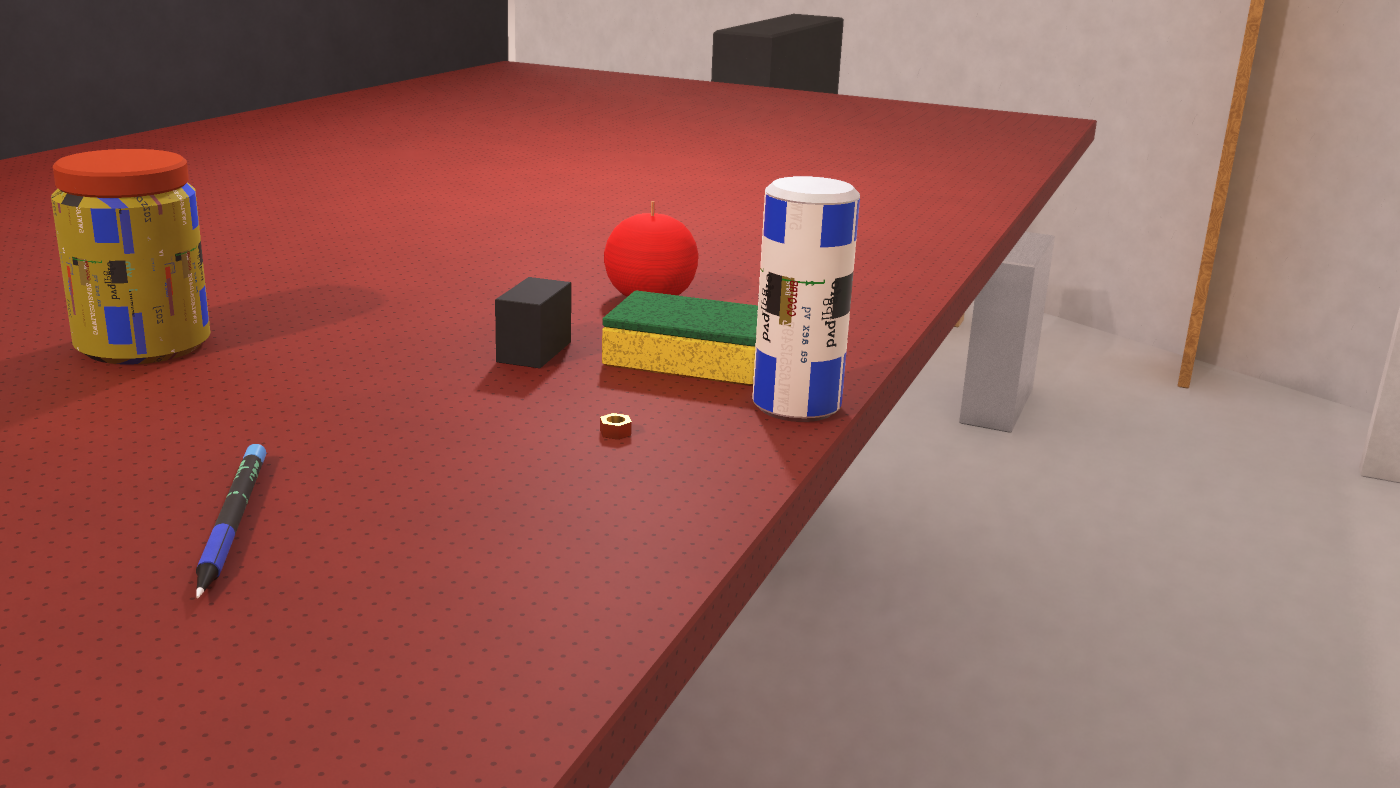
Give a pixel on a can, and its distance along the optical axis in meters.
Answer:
[804, 297], 0.712 meters

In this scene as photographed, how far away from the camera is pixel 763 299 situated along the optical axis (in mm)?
729

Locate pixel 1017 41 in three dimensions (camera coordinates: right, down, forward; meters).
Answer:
(0.969, -1.076, 3.916)

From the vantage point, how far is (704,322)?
0.804 metres

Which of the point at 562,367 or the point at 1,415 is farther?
the point at 562,367

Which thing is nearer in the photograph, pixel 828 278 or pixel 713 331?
pixel 828 278

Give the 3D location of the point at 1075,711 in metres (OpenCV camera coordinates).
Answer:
(0.603, 0.510, 2.062)

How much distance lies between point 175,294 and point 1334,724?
76.42 inches

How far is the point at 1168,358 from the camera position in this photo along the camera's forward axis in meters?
3.693

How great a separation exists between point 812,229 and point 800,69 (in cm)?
160.1

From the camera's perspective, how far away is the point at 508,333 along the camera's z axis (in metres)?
0.805

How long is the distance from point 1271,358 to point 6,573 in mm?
3516

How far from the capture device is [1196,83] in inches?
138.52

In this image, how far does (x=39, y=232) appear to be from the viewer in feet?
3.454

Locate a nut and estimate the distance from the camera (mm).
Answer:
(615, 426), 707 mm

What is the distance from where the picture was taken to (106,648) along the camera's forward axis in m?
0.501

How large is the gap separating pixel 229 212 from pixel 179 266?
38.4cm

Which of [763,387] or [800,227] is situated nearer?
[800,227]

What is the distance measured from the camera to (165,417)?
0.712m
